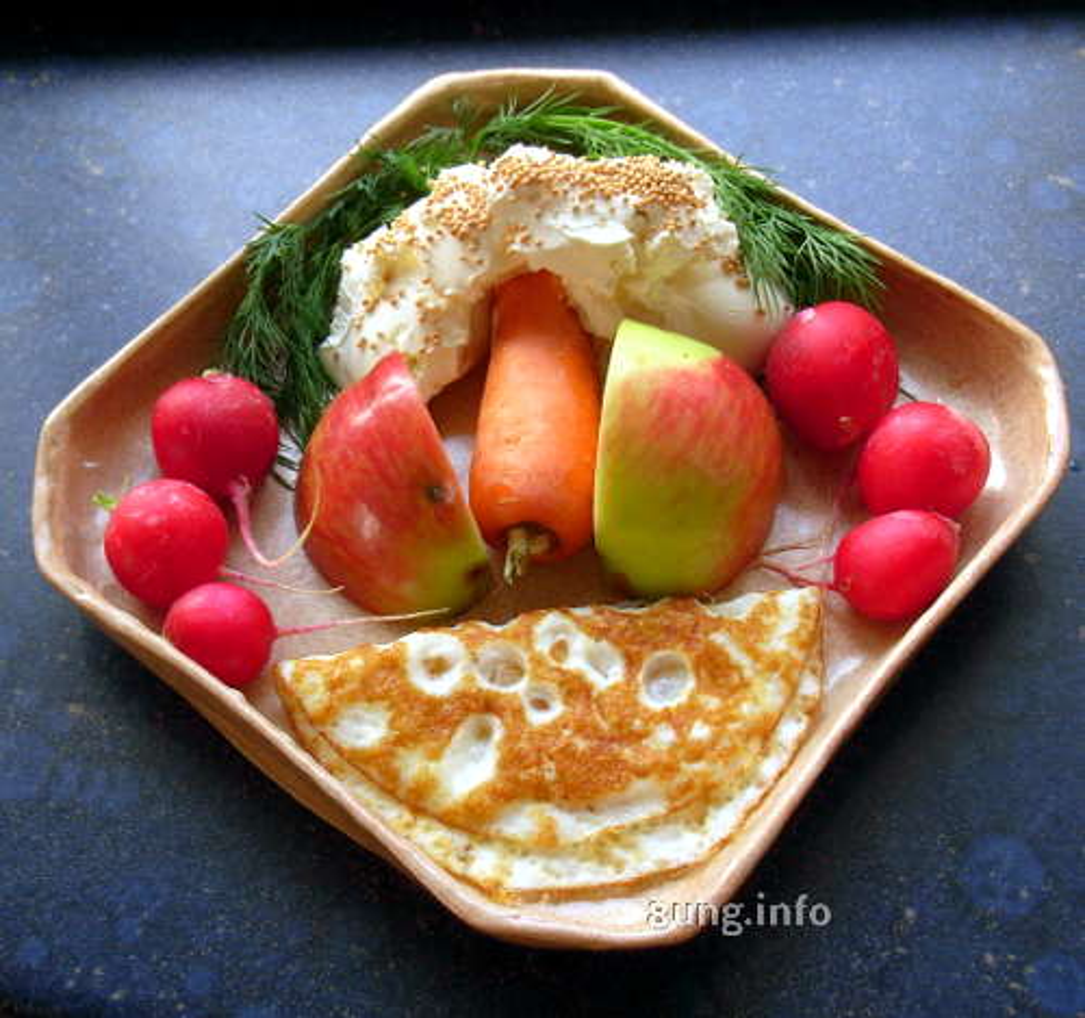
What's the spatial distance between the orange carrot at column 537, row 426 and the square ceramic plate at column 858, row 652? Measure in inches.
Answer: around 4.0 inches
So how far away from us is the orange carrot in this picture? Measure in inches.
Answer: around 20.1 inches
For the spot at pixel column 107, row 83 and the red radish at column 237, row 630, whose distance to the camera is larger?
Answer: the spot at pixel column 107, row 83
